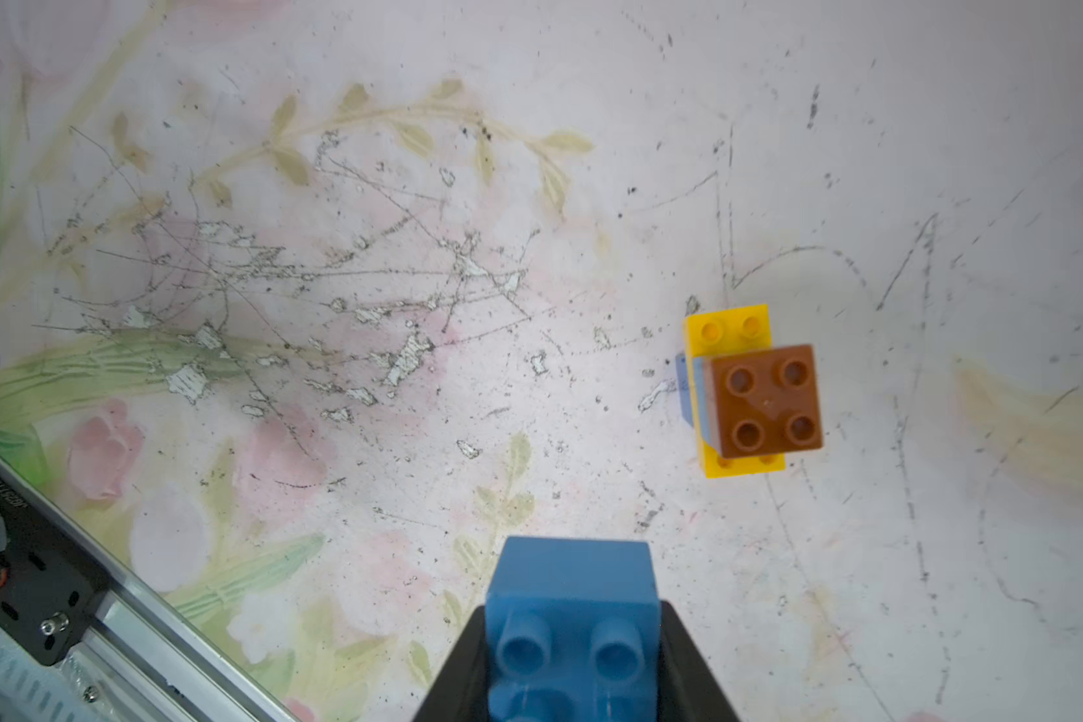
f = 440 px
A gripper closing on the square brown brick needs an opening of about 3.4 cm.
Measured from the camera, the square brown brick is 13.8 cm away.
